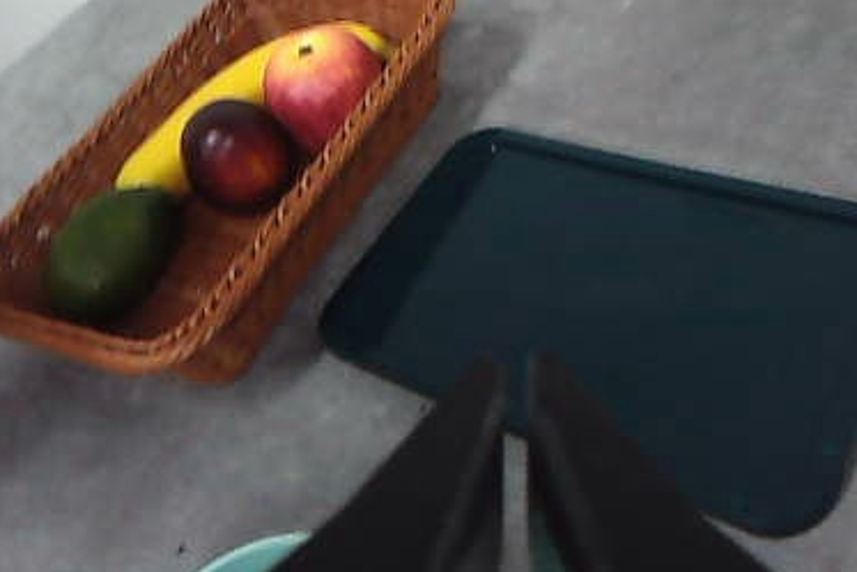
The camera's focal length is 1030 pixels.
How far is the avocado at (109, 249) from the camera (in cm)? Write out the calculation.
True size ~ 5.8 cm
Endpoints: (68, 220), (154, 281)
Apparent size = sqrt((154 - 68)**2 + (281 - 220)**2) = 105 px
Depth = focal length * true size / apparent size = 1030 * 5.8 / 105 = 56.9 cm
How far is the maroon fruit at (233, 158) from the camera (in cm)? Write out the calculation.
True size ~ 6.1 cm
Endpoints: (199, 193), (275, 117)
Apparent size = sqrt((275 - 199)**2 + (193 - 117)**2) = 107 px
Depth = focal length * true size / apparent size = 1030 * 6.1 / 107 = 58.7 cm
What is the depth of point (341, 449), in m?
0.48
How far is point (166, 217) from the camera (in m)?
0.59
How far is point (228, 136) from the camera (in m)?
0.58
